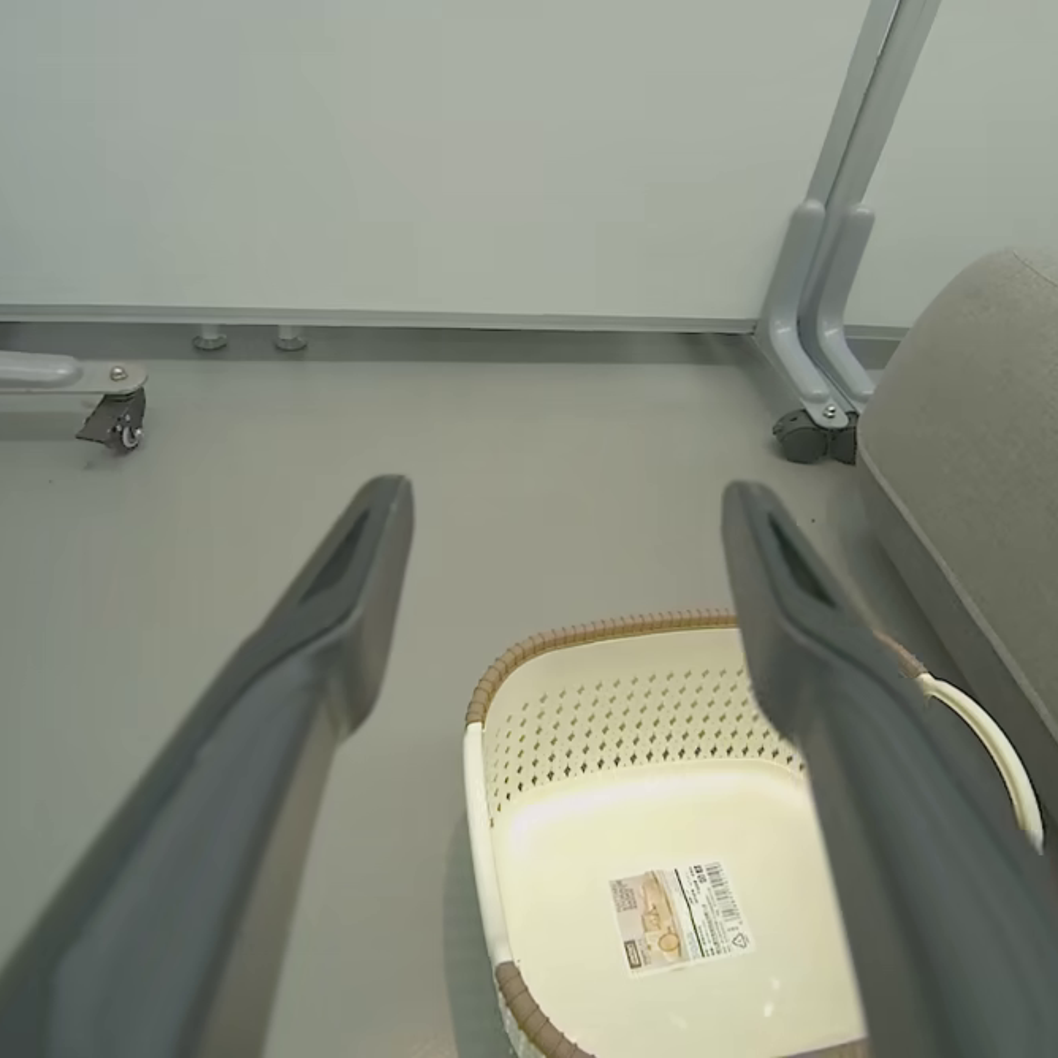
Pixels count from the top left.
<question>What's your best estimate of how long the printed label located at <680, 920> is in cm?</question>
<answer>8.0 centimetres.</answer>
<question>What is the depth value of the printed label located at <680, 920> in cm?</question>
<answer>48.9 centimetres.</answer>
